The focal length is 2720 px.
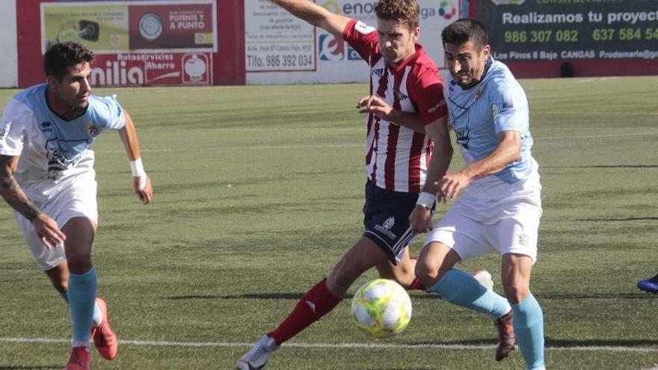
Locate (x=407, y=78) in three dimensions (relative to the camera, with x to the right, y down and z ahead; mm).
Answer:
(439, -600, 15289)

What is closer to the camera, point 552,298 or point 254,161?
point 552,298

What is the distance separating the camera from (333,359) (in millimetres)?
15422

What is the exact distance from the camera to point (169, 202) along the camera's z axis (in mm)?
32312

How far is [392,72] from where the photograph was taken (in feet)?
50.7

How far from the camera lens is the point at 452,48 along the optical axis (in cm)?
1405

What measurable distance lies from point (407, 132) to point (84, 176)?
1.91m

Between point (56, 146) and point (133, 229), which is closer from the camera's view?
point (56, 146)

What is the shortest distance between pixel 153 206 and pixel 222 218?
249 cm

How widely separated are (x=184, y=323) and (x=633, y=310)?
298 centimetres

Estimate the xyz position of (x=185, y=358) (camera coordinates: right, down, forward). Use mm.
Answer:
(-828, 998, 15672)

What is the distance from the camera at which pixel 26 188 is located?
15664 millimetres

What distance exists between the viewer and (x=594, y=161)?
40562 mm

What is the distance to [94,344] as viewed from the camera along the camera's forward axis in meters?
16.5

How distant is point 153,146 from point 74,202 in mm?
33889

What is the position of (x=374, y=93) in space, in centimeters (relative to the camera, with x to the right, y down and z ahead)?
(26, -52, 1565)

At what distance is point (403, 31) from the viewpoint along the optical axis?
15.1 meters

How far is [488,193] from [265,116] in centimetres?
5047

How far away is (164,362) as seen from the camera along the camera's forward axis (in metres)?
15.5

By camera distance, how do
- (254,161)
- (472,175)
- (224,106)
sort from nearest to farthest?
(472,175), (254,161), (224,106)

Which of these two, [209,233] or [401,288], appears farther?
[209,233]

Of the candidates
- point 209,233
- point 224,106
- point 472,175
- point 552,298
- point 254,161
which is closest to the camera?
point 472,175

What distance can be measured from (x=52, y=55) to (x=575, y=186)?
65.6 feet
